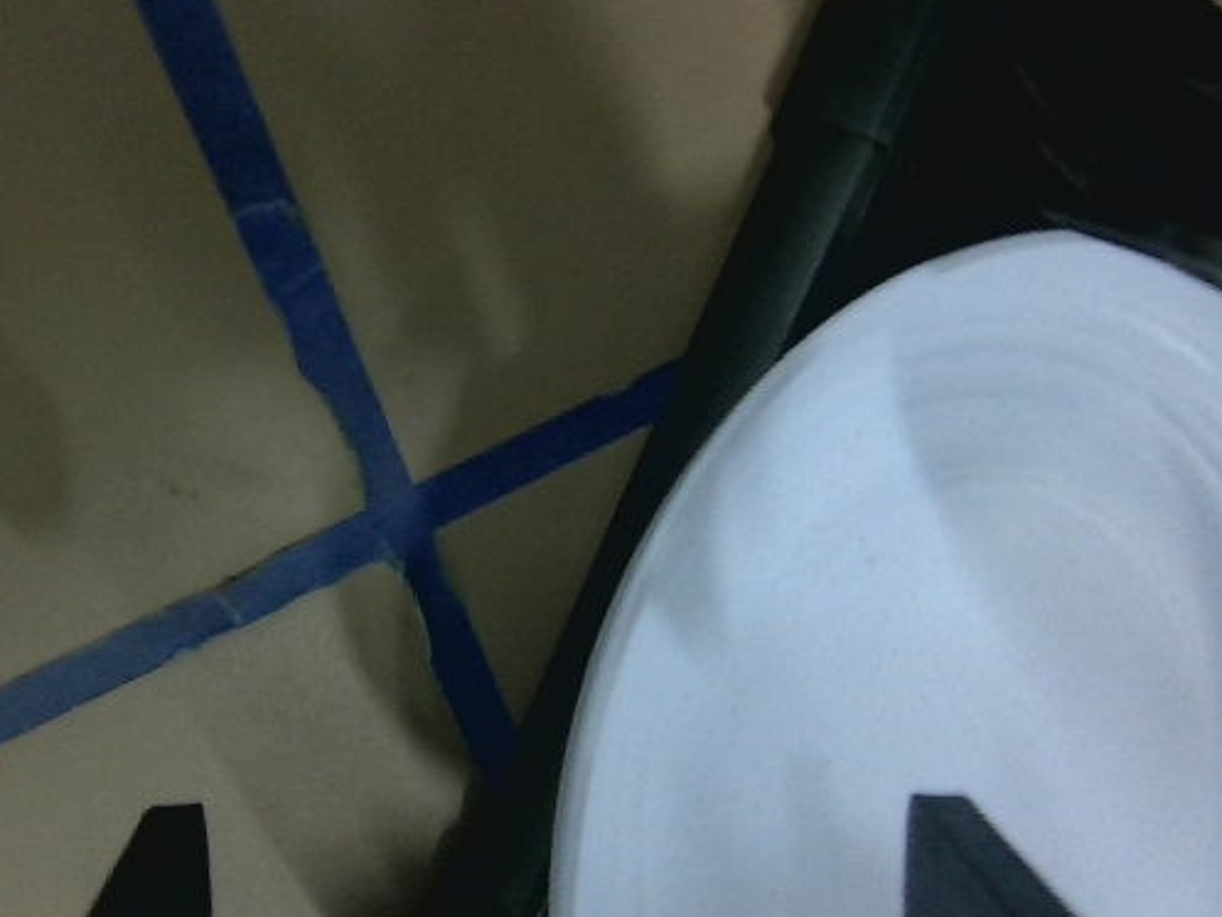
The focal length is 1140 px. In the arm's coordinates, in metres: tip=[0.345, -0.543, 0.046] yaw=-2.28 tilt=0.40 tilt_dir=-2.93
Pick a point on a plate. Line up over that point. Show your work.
Plate: pixel (940, 569)
Spot straight below the gripper: (440, 652)
Gap right in the image: about 0.092 m
Gap up in the image: about 0.008 m
Image right, in the arm's axes = (cos(yaw), sin(yaw)) = (cos(-2.28), sin(-2.28)) = (-0.651, -0.759)
Image up, in the arm's axes = (-sin(yaw), cos(yaw)) = (0.759, -0.651)
Move = gap right * image right + gap up * image up = 0.092 * (-0.651, -0.759) + 0.008 * (0.759, -0.651) = (-0.054, -0.075) m
Target = tip + move = (0.345, -0.543) + (-0.054, -0.075) = (0.291, -0.618) m
Length of the move = sqrt((-0.054)^2 + (-0.075)^2) = 0.092 m
Lined up before moving (within 0.02 m)? 0.092 >= 0.02, so no
